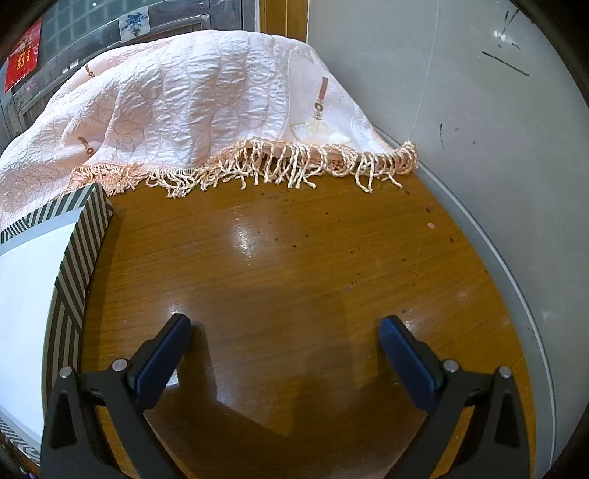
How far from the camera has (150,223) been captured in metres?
0.160

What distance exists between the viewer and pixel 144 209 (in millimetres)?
170

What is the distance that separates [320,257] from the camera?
14.2cm

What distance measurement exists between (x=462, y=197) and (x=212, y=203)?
23.8cm

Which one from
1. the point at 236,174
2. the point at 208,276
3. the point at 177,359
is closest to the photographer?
the point at 177,359

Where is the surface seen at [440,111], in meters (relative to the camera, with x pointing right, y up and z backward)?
(0.163, 0.147, -0.159)

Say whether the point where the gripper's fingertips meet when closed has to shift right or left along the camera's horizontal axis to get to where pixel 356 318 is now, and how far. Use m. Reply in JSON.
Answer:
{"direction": "right", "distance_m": 0.039}

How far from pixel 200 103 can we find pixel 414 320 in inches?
9.13

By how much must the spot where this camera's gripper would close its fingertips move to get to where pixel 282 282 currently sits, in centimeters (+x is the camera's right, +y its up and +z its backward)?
(-0.2, 1.9, -0.2)

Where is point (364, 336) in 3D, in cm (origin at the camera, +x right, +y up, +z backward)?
(4.4, -4.6, -11.2)

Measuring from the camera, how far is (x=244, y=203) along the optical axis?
17.2 centimetres

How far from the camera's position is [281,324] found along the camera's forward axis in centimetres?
11.6

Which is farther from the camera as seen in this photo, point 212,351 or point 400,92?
point 400,92

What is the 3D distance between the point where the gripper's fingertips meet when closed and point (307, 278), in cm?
2.5

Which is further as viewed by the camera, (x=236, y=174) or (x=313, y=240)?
(x=236, y=174)

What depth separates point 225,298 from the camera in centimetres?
12.5

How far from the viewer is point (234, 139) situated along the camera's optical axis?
0.193 meters

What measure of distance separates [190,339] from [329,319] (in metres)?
0.077

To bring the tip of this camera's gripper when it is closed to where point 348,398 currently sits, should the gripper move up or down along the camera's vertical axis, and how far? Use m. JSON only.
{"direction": "down", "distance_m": 0.036}

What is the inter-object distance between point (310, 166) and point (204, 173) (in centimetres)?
9.5

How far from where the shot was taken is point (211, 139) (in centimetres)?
18.3

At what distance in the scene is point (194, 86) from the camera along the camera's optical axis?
14.3 cm

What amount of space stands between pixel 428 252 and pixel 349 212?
70 millimetres

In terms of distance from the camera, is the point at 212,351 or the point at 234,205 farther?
the point at 234,205

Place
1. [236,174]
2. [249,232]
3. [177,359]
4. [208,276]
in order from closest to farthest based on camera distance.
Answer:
[177,359], [208,276], [249,232], [236,174]

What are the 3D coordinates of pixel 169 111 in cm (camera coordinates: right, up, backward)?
(-10.7, 13.0, -16.0)

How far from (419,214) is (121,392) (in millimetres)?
223
